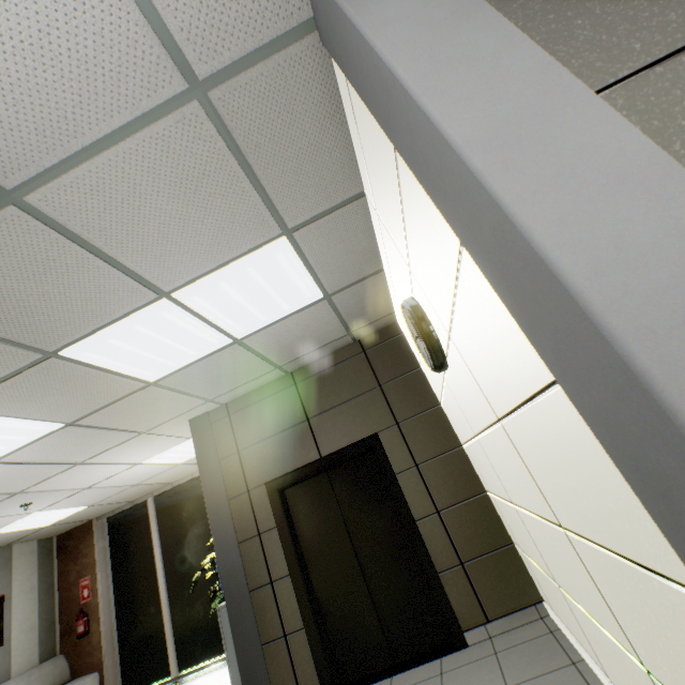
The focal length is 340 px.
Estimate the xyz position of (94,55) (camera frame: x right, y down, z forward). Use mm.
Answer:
(-923, -1071, 1276)

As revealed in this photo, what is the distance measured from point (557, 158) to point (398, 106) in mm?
504

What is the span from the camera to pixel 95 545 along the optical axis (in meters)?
7.32

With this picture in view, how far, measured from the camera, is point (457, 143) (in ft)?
2.56

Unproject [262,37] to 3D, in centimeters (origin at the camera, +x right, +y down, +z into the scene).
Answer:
(-33, -126, 142)

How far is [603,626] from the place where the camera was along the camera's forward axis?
1.59 meters

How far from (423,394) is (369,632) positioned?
252 centimetres

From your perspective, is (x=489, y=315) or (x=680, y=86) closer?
(x=680, y=86)

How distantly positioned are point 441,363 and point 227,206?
5.46ft

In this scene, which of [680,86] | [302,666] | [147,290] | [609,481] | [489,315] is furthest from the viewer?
[302,666]

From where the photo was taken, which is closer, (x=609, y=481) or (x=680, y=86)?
(x=680, y=86)

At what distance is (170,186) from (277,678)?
4577mm

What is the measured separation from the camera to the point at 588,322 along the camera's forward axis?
611 mm

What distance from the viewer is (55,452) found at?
4004 millimetres

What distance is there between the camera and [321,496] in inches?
161

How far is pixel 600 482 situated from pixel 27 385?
12.3 ft

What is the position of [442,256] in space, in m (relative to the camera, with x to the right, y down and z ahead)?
(0.39, -0.34, 1.35)

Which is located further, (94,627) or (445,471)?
(94,627)

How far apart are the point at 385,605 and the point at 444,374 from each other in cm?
268

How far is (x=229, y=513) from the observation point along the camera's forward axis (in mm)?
4137

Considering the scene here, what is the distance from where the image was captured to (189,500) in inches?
289

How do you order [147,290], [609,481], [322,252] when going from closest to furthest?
[609,481] → [147,290] → [322,252]

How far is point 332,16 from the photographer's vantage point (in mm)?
1192
